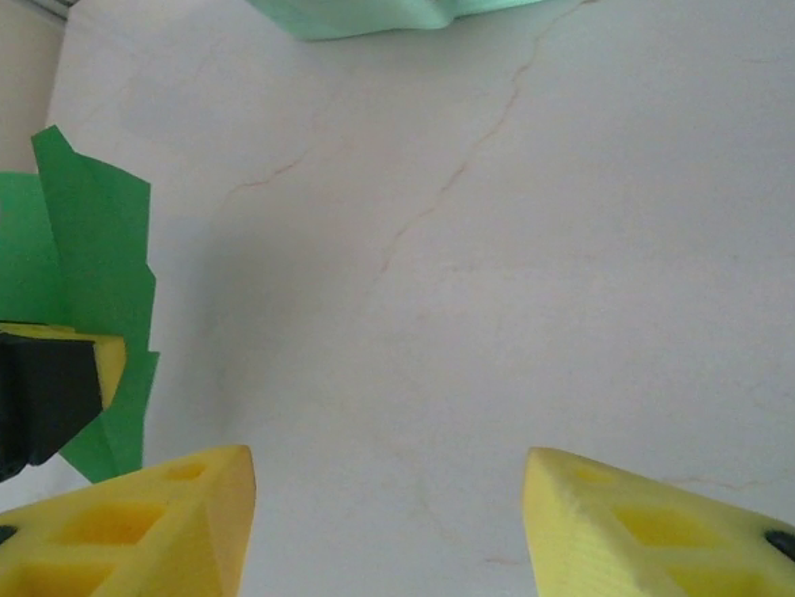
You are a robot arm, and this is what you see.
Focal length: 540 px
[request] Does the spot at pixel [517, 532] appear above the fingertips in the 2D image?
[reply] No.
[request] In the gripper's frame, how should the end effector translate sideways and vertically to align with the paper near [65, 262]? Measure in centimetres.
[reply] You'd move 16.0 centimetres left and 3.7 centimetres down.
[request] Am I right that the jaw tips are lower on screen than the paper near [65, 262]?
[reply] Yes.
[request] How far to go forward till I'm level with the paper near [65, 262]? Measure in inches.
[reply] Estimated 6.7 inches.
